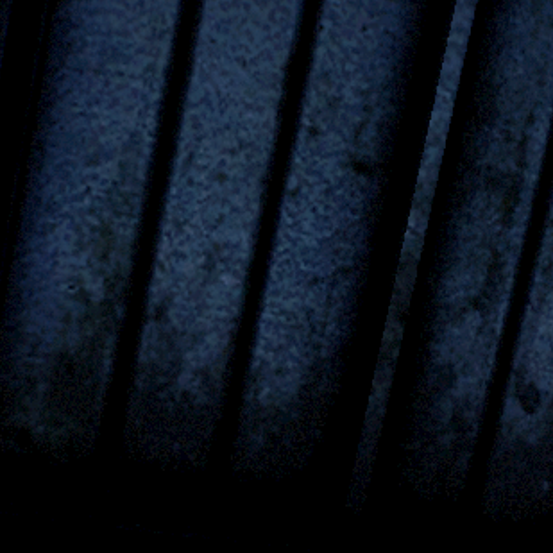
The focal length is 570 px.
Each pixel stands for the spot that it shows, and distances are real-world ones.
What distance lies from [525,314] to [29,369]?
1.83 m

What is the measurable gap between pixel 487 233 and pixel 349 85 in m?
0.75

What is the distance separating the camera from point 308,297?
6.94 feet

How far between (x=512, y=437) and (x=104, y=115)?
1917mm

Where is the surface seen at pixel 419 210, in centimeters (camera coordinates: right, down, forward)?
(51, -23, 199)

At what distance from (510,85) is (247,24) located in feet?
3.21

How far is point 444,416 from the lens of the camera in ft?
7.02

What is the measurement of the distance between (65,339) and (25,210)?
45 cm

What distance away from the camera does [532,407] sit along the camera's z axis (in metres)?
2.15

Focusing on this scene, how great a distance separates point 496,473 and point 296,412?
33.6 inches

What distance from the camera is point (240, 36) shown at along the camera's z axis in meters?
2.08

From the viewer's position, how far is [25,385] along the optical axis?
210cm

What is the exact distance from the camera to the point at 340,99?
210 cm

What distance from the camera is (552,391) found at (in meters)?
2.15

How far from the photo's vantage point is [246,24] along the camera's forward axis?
82.0 inches

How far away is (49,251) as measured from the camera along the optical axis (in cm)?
209

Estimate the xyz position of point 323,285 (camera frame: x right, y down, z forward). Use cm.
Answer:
(18, 4, 211)

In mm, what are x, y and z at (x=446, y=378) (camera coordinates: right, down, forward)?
(664, 400, 2135)
